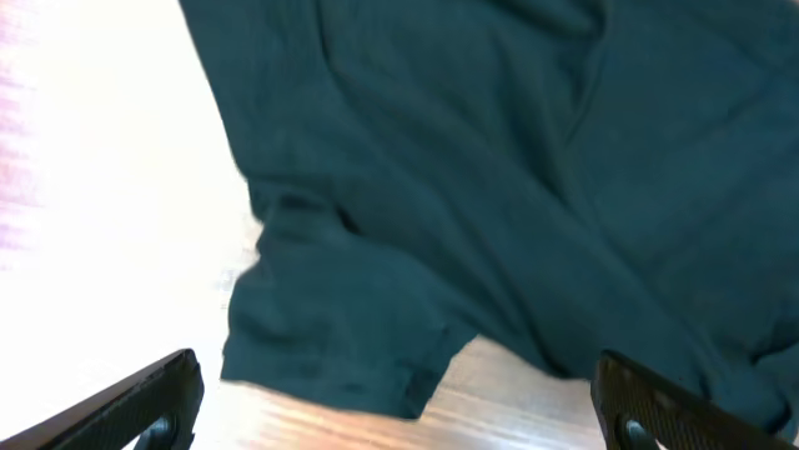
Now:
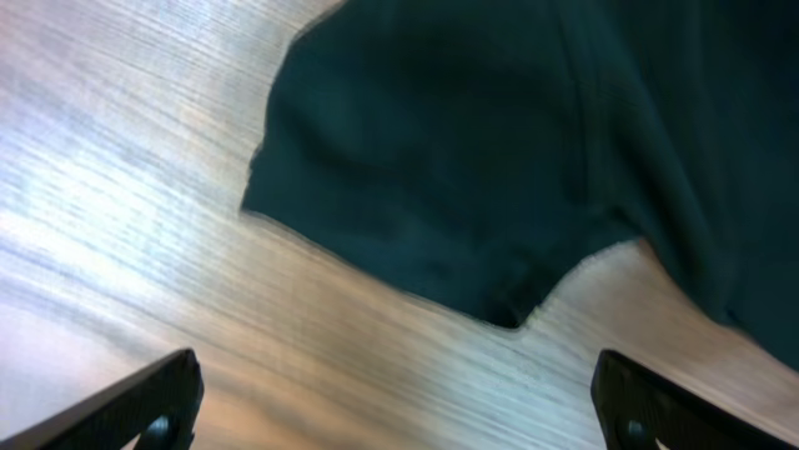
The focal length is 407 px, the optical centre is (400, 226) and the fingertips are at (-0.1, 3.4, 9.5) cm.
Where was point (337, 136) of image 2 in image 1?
[271, 325]
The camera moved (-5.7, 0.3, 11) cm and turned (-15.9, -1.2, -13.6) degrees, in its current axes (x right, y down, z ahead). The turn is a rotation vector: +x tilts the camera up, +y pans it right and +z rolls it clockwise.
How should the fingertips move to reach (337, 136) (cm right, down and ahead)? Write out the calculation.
Match in image 1: (271, 325)
Lens distortion: small
Corrected for the turn = (271, 325) rotated by (15.9, 1.2, 13.6) degrees = (277, 180)
Parallax in x = 277 - 337 = -60 px
Pixels from centre = 277 - 400 = -123 px
Depth = (focal length * move right - pixels from centre * move ahead) / parallax = (407 * (-5.7) - (-123) * 11) / (-60) = (-2319.9 - (-1353)) / (-60) = -966.9 / (-60) = 16.1 cm
Right of the camera = (x - centre x) * depth / focal length = (337 - 400) * 16.1 / 407 = -2.5 cm
Down from the camera = (y - centre y) * depth / focal length = (136 - 226) * 16.1 / 407 = -3.6 cm
Offset = (right, down, depth) - fingertips = (-2.5, -3.6, 16.1) - (-0.1, 3.4, 9.5) = (-2.4, -7.0, 6.6) cm
Is that point where the fingertips would close? no
